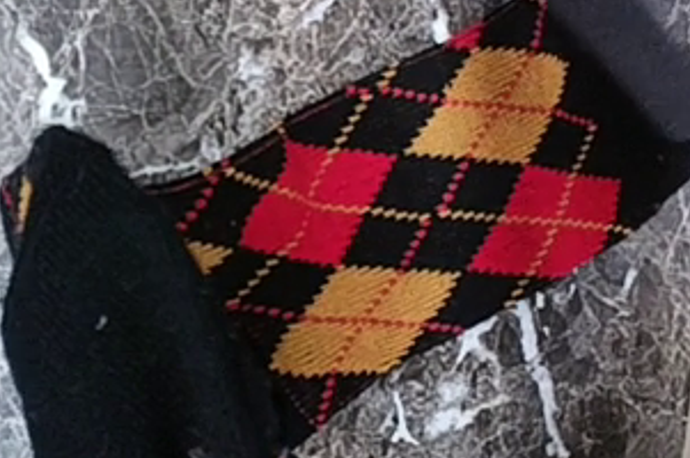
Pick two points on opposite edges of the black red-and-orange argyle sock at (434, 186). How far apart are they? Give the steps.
Actual size ≈ 7.7 cm
Opposite edges: (374, 74), (500, 311)
Apparent size = sqrt((500 - 374)^2 + (311 - 74)^2) = 268 px
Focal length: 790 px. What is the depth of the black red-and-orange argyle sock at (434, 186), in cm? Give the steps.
Depth = focal length * actual size / apparent size = 790 * 7.7 / 268 = 22.7 cm
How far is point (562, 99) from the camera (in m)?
0.21
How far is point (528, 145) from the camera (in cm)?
21.6
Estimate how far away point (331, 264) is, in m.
0.21
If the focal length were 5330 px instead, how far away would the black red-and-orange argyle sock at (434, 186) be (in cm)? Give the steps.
Depth = focal length * actual size / apparent size = 5330 * 7.7 / 268 = 153.1 cm
